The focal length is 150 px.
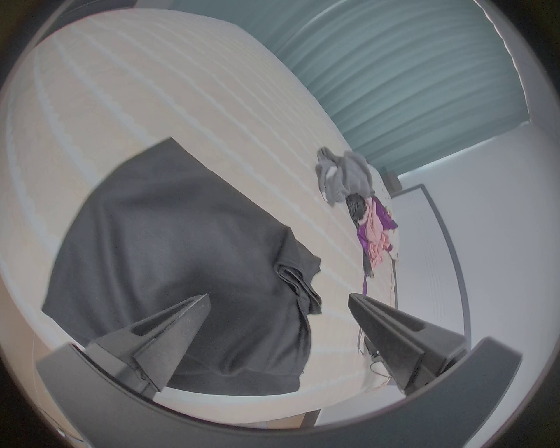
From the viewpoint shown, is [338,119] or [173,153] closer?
[173,153]

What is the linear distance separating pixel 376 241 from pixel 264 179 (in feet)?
1.550

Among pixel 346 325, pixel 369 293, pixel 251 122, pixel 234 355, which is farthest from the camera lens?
pixel 369 293

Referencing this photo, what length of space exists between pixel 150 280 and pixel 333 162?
1.574 feet

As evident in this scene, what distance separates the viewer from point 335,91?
100.3 centimetres

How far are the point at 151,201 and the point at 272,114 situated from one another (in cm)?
35.7

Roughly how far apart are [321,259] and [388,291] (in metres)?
0.711

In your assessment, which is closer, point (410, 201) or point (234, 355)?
point (234, 355)

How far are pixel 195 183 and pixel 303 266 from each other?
7.23 inches

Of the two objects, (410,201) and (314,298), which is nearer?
(314,298)

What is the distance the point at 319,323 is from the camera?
23.6 centimetres

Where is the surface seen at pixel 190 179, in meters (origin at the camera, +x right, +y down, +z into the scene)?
(-0.095, -0.048, 0.144)

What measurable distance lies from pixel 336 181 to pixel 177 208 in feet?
1.113

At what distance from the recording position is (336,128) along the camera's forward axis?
37.05 inches

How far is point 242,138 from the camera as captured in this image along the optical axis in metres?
0.234

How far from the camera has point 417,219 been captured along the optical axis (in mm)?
907

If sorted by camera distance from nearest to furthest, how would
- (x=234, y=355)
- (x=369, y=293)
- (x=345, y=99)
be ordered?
(x=234, y=355)
(x=369, y=293)
(x=345, y=99)

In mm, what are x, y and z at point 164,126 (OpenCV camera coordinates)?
(-148, -126, 142)

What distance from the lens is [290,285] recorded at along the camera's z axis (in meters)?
0.196

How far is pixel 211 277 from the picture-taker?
13.0 cm

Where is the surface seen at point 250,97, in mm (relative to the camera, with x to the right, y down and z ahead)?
(-70, -302, 290)

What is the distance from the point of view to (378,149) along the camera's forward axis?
49.81 inches

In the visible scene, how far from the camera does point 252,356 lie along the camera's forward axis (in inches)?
5.06
